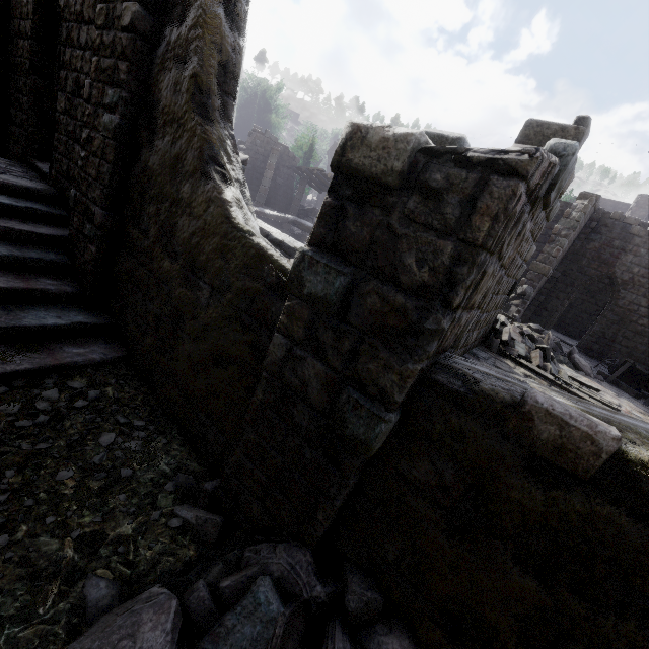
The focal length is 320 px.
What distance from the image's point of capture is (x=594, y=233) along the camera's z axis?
17062mm

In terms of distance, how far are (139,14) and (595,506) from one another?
726 centimetres

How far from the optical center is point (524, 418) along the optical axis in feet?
7.38

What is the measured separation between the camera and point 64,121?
698cm

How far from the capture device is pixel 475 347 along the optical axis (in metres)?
8.41

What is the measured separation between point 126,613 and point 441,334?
131 inches

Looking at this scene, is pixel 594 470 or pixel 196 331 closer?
pixel 594 470

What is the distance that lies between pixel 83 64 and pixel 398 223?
25.4ft

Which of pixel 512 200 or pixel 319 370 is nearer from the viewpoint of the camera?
pixel 512 200

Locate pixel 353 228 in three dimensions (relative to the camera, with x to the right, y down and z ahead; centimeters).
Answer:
(23, -75, 254)

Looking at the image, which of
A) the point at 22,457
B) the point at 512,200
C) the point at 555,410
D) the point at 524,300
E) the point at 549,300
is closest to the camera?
the point at 512,200

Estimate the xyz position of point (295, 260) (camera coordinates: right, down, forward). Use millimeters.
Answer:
(-254, -566, 2852)

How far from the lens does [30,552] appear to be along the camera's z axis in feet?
9.61

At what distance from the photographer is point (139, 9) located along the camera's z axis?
4406 millimetres

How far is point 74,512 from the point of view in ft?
11.0

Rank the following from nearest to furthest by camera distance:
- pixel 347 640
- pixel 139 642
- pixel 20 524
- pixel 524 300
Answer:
pixel 139 642 < pixel 347 640 < pixel 20 524 < pixel 524 300

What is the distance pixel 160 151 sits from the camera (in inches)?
186

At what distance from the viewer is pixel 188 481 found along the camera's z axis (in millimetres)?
4039

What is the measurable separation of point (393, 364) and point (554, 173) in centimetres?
187

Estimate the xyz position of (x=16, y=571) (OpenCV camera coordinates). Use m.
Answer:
(-2.64, 2.12, 2.79)

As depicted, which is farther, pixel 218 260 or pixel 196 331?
pixel 196 331

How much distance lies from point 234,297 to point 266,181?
20247mm

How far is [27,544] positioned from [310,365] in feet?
10.1
